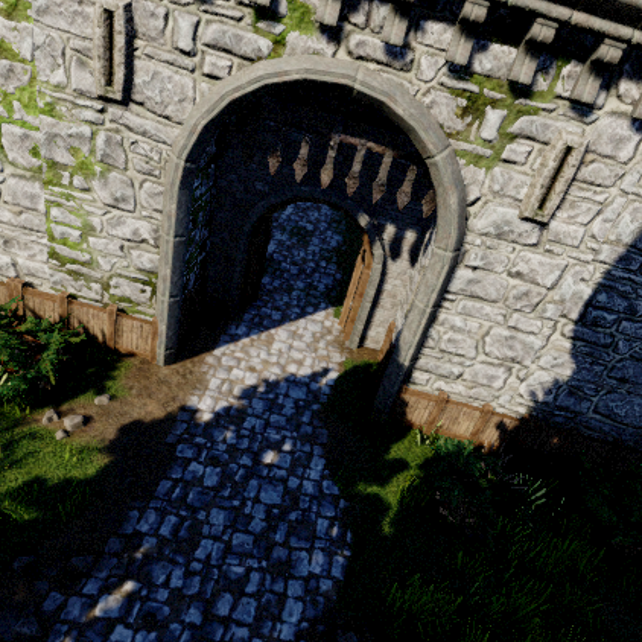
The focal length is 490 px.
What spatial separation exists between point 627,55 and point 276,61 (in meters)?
5.22

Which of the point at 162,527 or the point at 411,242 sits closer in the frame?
the point at 162,527

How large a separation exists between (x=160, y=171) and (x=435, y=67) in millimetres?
4975

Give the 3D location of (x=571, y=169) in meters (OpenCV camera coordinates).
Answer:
(4.06, -2.46, 7.65)

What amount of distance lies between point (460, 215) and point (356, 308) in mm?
4898

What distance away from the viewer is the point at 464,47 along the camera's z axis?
6.95 metres

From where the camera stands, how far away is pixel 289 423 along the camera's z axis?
10.3 m

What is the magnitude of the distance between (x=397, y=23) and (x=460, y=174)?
2.46 meters

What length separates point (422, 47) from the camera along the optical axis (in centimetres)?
716

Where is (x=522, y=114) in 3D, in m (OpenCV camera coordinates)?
(3.18, -3.25, 7.44)

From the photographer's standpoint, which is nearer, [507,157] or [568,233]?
[507,157]

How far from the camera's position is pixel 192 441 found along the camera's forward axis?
30.6 ft

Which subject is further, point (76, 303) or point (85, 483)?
point (76, 303)

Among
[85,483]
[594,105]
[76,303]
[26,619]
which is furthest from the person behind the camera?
[76,303]

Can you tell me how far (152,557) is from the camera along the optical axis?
7.45 m

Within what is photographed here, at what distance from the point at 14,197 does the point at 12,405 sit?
3887mm

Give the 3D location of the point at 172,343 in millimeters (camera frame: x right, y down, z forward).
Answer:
(-3153, 457, 10592)

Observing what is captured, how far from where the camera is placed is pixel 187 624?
22.4 ft

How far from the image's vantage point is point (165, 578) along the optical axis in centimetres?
724

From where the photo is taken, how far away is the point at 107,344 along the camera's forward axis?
1072cm

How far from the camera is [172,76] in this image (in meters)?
7.86

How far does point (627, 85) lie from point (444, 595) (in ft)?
27.2

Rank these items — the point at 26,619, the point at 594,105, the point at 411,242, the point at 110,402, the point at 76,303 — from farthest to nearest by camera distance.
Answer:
the point at 411,242, the point at 76,303, the point at 110,402, the point at 594,105, the point at 26,619
